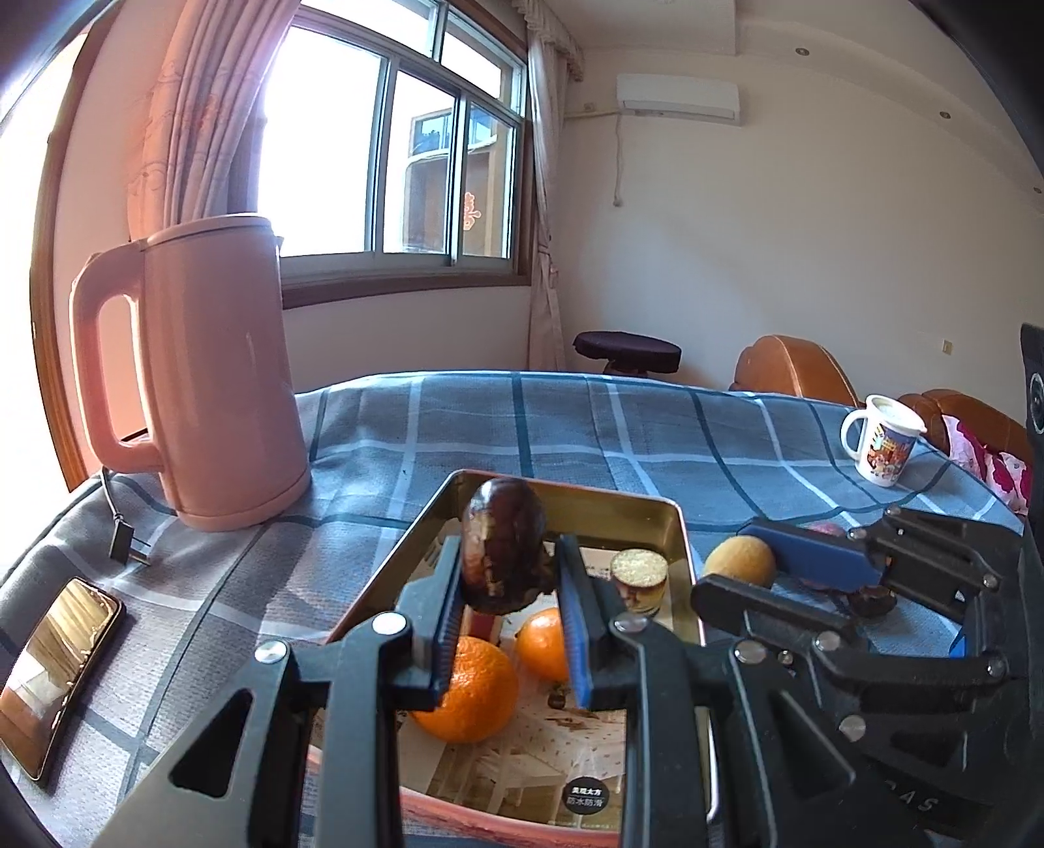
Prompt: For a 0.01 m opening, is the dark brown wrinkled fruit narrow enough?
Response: no

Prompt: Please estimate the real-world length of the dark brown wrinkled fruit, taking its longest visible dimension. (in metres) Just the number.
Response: 0.037

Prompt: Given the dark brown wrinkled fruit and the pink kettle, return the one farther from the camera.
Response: pink kettle

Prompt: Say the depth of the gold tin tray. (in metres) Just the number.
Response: 0.249

